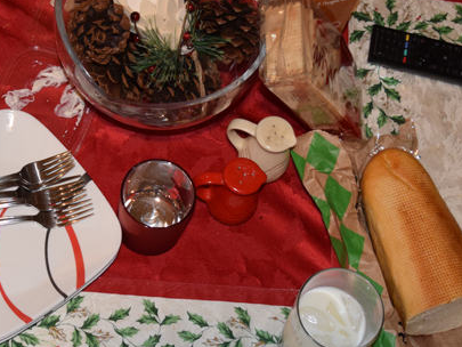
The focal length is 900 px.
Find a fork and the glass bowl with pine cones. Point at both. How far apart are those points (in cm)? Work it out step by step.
Fork: pixel (1, 200), depth ~ 105.2 cm
Glass bowl with pine cones: pixel (160, 25), depth ~ 101.5 cm
Gap across the image ~ 27.1 cm
Depth gap = 105.2 - 101.5 = 3.7 cm
Distance = sqrt(gap across the image**2 + depth gap**2) = sqrt(27.1**2 + 3.7**2) = 27.4 cm
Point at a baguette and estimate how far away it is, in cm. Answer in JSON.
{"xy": [420, 245], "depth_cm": 99.6}
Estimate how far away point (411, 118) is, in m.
1.12
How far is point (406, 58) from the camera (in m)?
1.14
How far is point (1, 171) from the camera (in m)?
1.07
